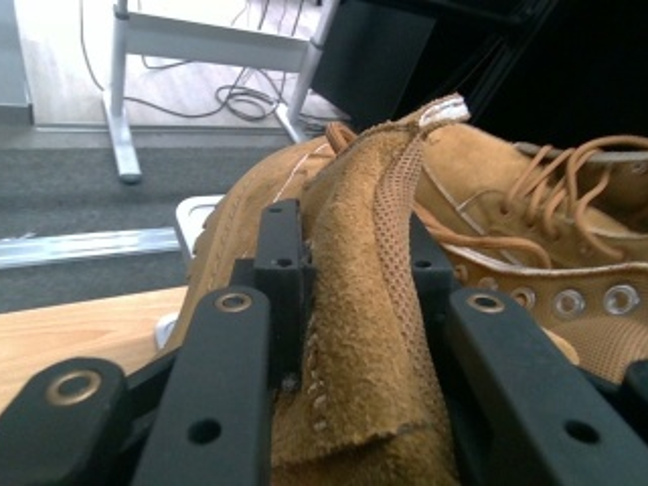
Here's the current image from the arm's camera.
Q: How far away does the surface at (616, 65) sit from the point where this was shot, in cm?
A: That's 120.1 cm.
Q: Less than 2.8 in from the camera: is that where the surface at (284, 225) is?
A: Nope.
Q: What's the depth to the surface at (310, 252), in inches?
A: The camera is 3.6 in from the surface at (310, 252).
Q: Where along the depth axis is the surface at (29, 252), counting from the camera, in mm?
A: 1119 mm or so.
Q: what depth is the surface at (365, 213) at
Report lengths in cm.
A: Roughly 9.1 cm from the viewpoint.
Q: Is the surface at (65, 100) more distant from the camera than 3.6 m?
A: Nope.
